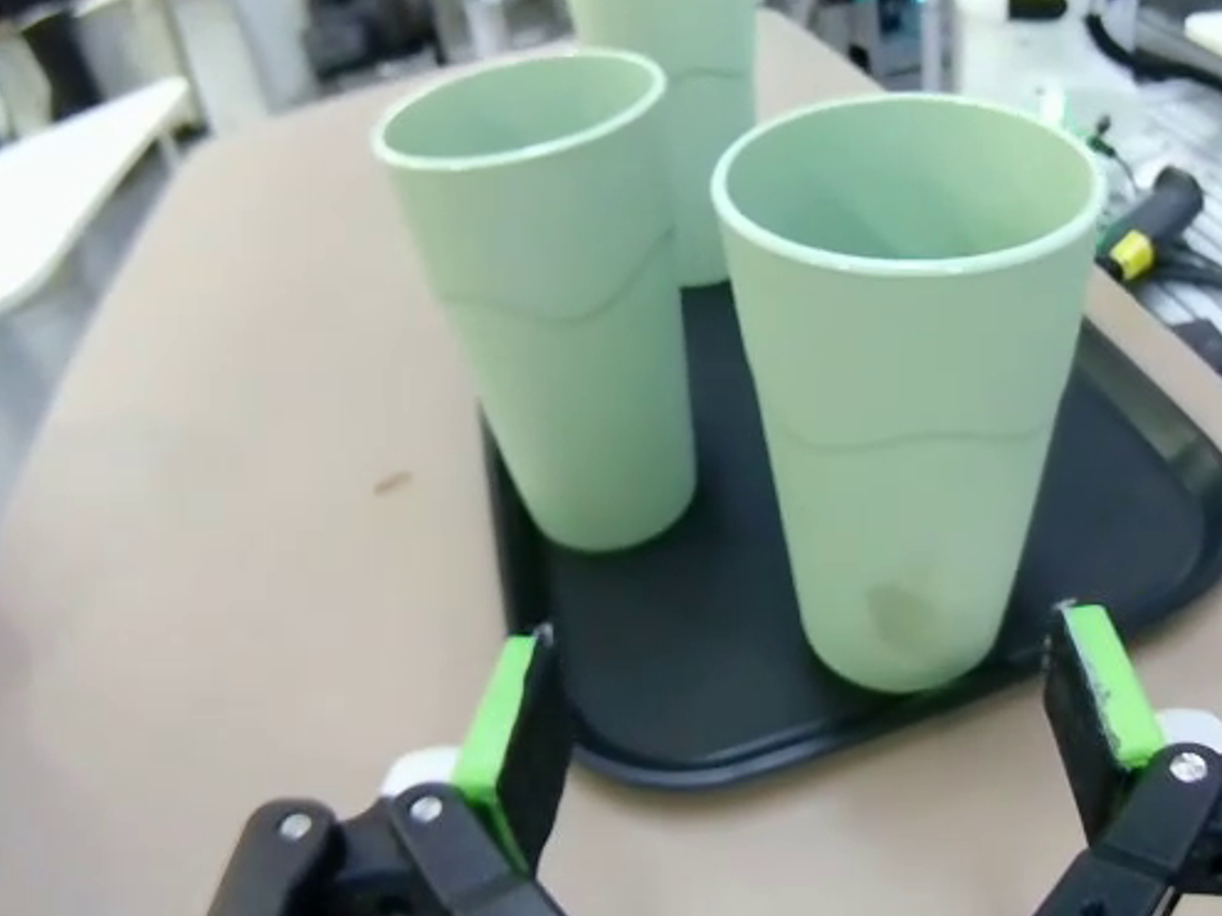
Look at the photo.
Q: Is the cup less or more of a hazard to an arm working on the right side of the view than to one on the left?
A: more
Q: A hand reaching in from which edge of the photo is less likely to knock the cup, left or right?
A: left
